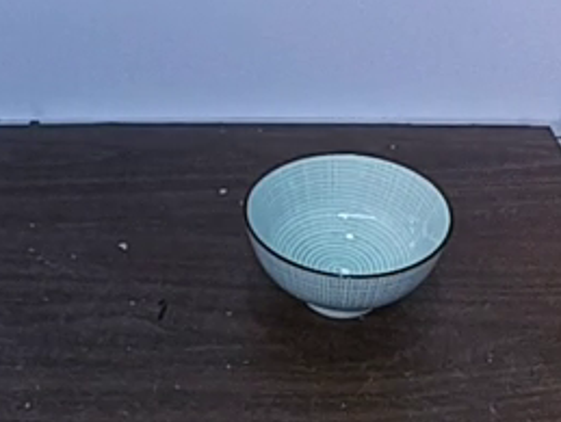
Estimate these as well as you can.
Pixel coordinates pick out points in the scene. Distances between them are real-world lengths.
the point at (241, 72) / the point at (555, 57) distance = 0.267 metres
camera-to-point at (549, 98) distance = 0.609 metres
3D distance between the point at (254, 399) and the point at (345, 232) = 0.118 metres
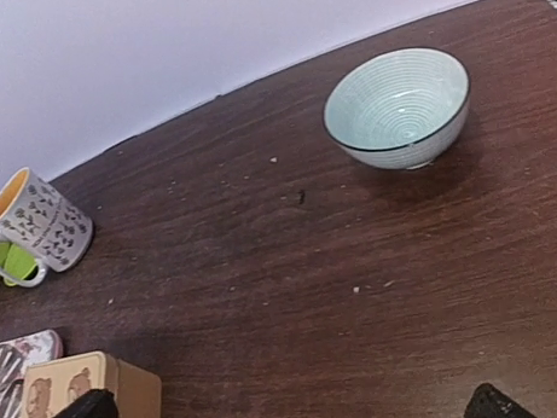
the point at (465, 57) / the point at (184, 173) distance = 0.333 metres
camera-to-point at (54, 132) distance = 0.646 metres
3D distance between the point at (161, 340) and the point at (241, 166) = 0.192 metres
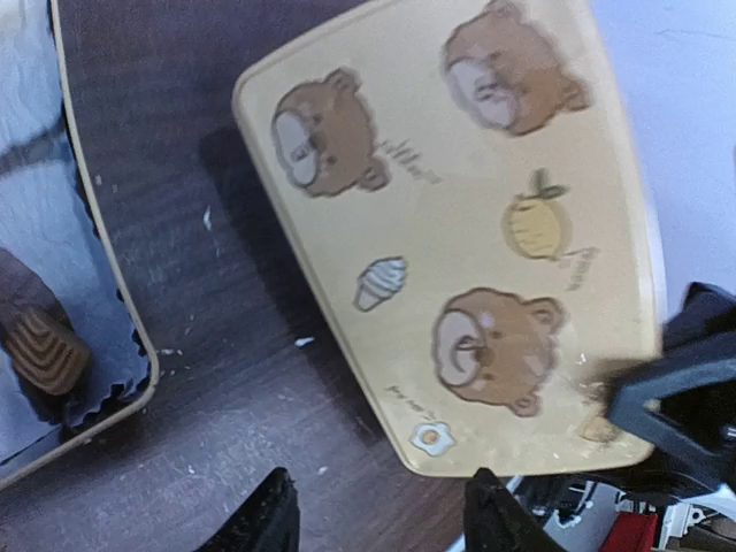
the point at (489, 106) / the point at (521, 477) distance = 0.294 metres
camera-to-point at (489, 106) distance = 0.095 metres
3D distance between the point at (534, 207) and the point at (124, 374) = 0.145 metres
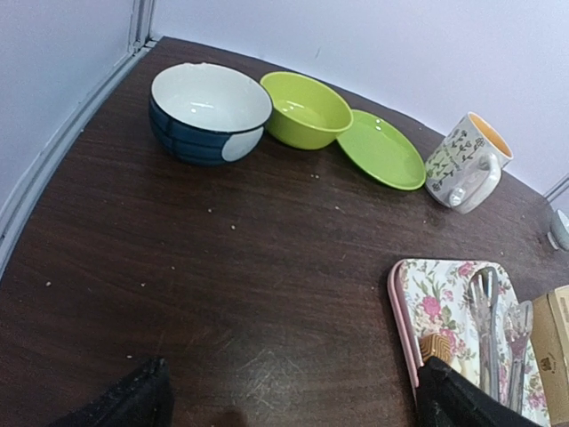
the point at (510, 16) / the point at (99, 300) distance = 0.711 metres
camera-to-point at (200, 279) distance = 0.211 metres
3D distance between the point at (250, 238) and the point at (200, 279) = 0.057 metres
